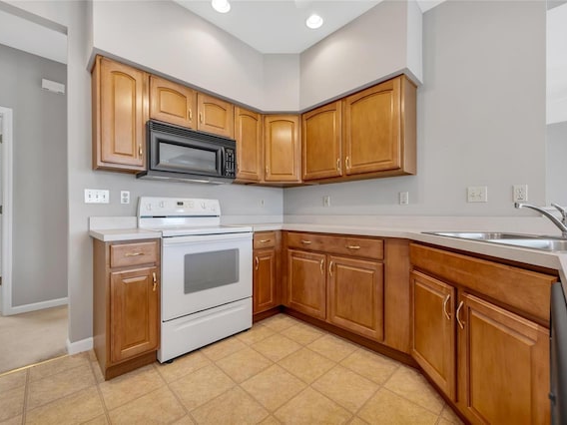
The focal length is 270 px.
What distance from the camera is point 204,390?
1.60 meters

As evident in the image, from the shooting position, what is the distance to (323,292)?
91.6 inches

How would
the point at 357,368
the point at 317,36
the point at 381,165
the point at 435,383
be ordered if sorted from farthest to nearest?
the point at 317,36 → the point at 381,165 → the point at 357,368 → the point at 435,383

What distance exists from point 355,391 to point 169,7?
3117mm

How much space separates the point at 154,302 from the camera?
183 cm

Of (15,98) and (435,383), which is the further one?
(15,98)

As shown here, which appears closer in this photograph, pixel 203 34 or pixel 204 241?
pixel 204 241

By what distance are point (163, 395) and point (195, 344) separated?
1.50 feet

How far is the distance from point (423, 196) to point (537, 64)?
109 cm

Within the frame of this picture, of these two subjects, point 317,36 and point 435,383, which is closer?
point 435,383

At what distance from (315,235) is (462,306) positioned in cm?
124

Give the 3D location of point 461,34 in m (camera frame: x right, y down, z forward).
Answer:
(1.37, -1.37, 2.10)

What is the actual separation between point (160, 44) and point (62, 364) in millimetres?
2477

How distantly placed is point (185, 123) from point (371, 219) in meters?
1.93

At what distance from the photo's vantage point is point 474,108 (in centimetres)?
204

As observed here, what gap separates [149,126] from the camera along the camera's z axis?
2096 mm

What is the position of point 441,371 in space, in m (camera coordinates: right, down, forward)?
(0.84, 0.85, 1.45)

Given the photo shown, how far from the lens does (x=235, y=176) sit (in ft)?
8.61

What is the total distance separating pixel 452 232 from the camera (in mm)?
1778

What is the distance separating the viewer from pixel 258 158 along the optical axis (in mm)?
2913

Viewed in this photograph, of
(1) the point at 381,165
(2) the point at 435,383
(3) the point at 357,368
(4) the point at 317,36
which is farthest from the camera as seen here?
(4) the point at 317,36

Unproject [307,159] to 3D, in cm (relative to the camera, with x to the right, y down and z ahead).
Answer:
(26, -57, 289)

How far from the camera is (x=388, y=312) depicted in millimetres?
1923
